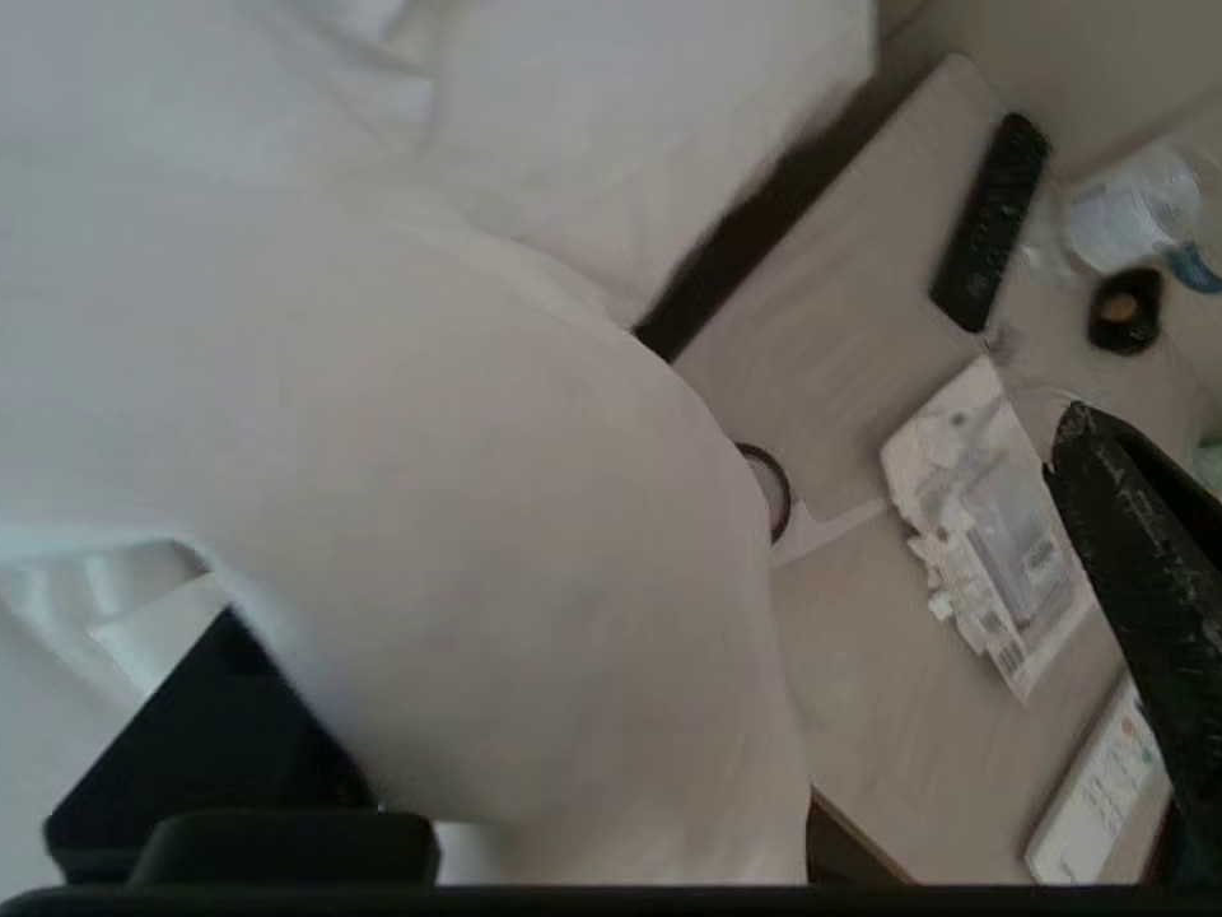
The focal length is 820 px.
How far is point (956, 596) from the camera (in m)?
0.471
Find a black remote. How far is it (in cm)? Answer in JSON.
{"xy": [990, 223], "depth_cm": 53.6}
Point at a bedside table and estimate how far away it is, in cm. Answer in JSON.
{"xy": [856, 320], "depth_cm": 48.3}
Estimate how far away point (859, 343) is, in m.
0.481
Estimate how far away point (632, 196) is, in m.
0.350
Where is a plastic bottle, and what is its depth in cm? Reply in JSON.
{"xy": [1174, 205], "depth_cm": 49.5}
